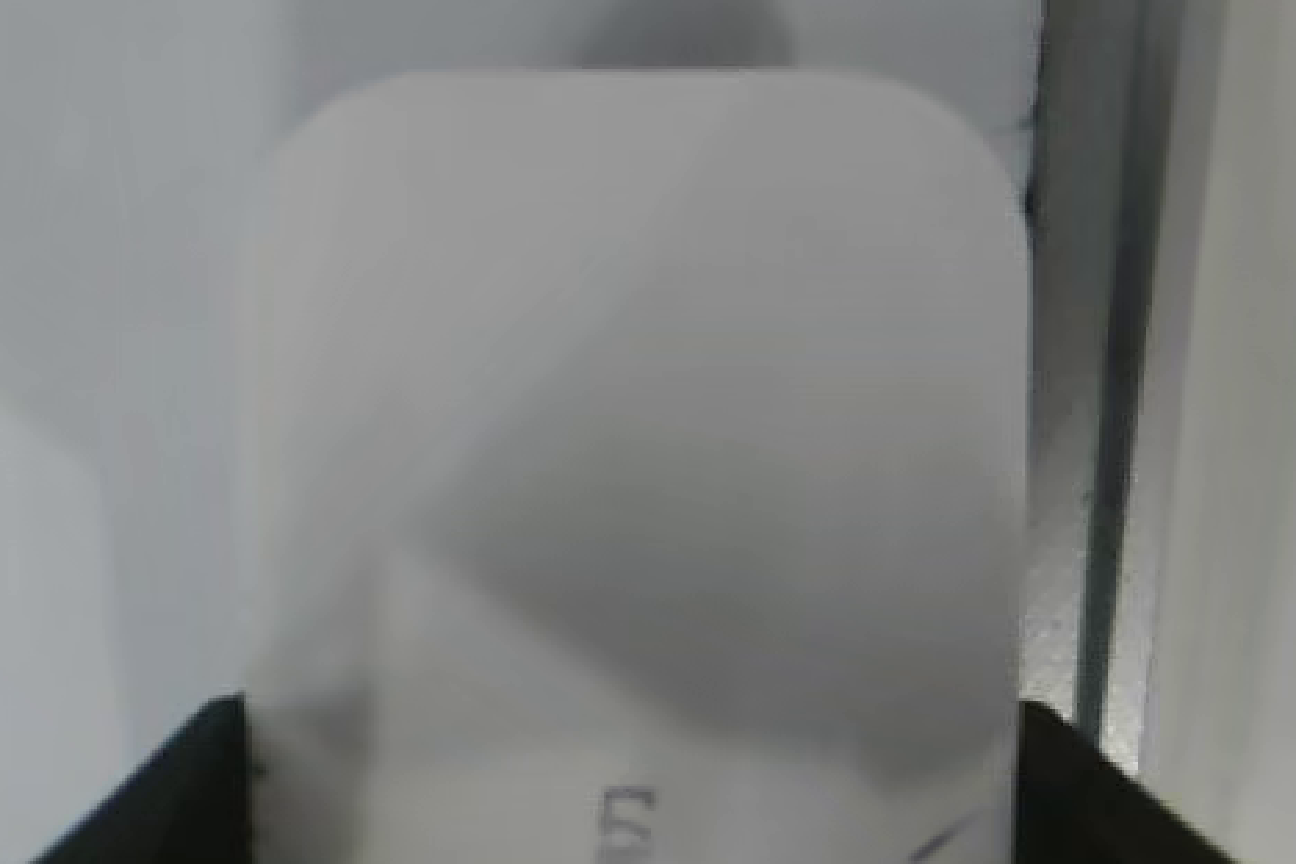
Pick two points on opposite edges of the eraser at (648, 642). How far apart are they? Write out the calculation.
Physical size ≈ 5.7 cm
Endpoints: (258, 642), (1017, 642)
Size in the image = 1017 − 258 = 759 px
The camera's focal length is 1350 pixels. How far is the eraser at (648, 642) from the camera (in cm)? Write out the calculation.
Depth = focal length × physical size ÷ size in the image = 1350 × 5.7 ÷ 759 = 10.1 cm
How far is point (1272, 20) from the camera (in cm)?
14.8
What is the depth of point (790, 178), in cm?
9.9
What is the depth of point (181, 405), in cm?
15.3
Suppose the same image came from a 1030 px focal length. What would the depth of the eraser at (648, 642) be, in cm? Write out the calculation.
Depth = focal length × physical size ÷ size in the image = 1030 × 5.7 ÷ 759 = 7.7 cm
